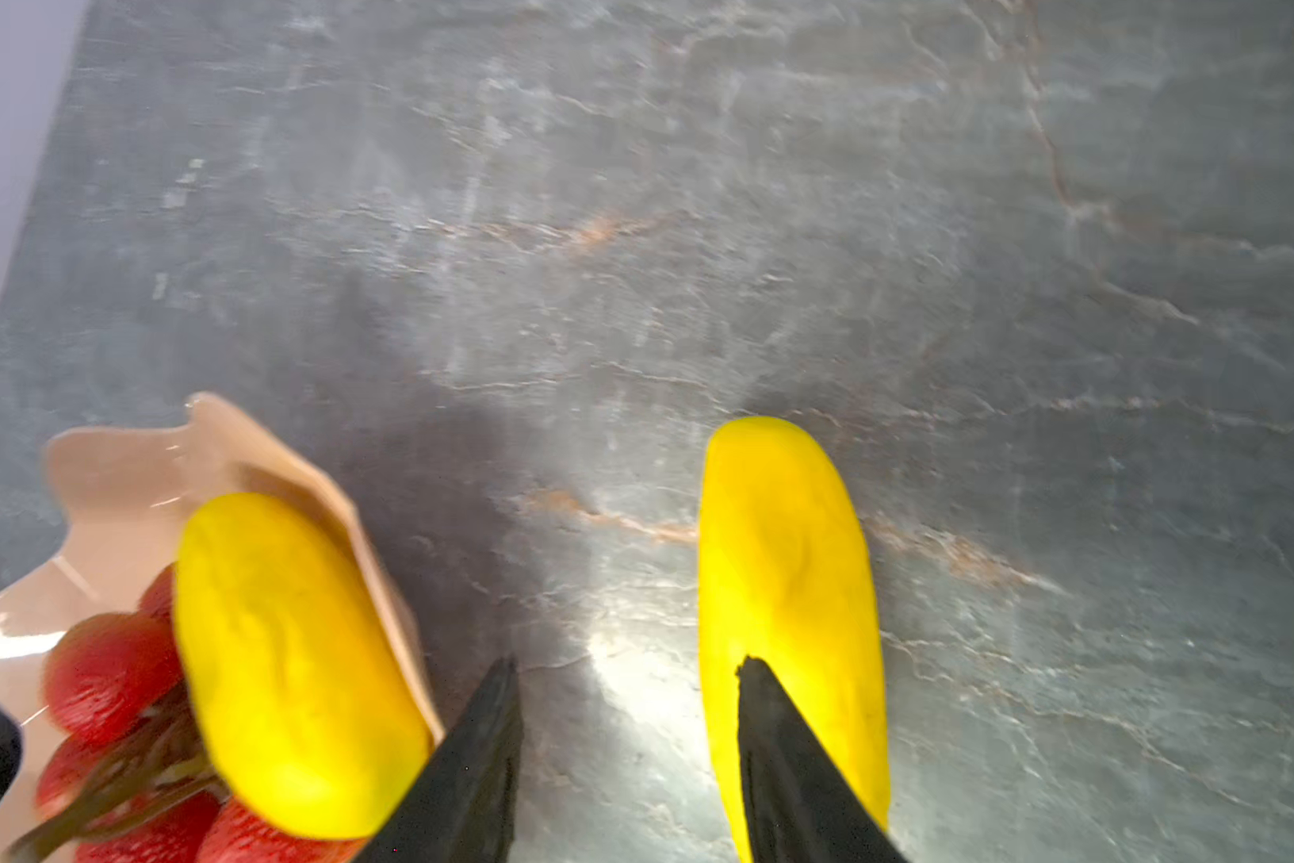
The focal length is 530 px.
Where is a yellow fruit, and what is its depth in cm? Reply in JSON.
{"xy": [786, 578], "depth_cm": 13.8}
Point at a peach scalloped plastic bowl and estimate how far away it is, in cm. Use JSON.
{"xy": [130, 479], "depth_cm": 22.8}
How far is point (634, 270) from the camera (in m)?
0.205
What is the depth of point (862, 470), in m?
0.173
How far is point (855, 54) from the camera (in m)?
0.182
